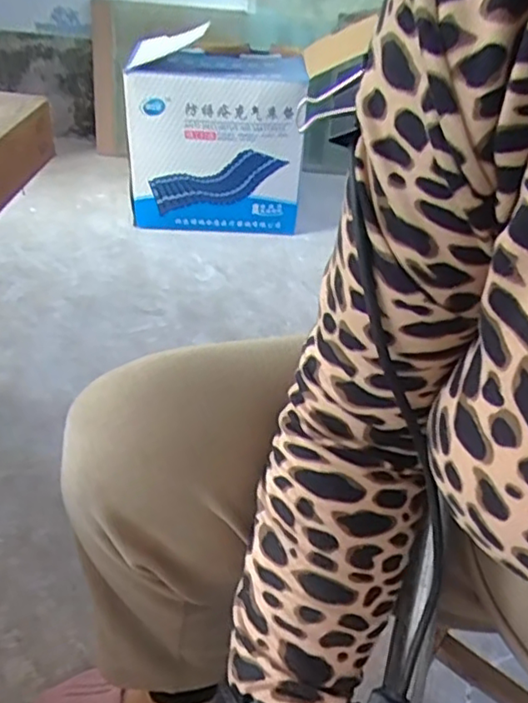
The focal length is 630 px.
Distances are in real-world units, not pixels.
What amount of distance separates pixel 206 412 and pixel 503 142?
219mm

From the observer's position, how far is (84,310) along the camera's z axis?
1.25m

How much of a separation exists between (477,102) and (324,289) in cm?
13.6

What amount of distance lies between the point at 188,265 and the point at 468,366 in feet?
3.83

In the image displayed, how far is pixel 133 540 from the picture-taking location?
14.25 inches

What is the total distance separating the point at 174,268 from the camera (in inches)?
54.10

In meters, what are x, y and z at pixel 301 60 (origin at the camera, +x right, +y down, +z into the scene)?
(0.086, -0.660, 1.422)

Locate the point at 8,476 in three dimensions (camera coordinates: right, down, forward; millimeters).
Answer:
(-369, 180, 911)

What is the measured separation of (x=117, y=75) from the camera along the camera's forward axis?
175.1cm

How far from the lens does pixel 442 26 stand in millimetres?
200

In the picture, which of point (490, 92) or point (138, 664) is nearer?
point (490, 92)

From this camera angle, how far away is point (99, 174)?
1.76 metres

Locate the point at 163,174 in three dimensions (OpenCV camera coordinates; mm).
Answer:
(-230, -405, 1437)

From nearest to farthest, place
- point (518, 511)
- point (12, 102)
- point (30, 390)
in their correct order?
point (518, 511)
point (12, 102)
point (30, 390)

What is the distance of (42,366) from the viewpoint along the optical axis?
109.0cm

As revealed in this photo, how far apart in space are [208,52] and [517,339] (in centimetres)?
139.9

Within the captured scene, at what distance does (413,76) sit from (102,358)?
3.234 ft

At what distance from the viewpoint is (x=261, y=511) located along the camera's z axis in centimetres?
34.2

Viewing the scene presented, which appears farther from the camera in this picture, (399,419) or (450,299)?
(399,419)

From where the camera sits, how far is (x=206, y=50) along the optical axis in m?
1.43

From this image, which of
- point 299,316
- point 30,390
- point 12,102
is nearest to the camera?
point 12,102

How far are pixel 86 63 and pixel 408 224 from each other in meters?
1.86

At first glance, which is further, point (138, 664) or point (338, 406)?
point (138, 664)
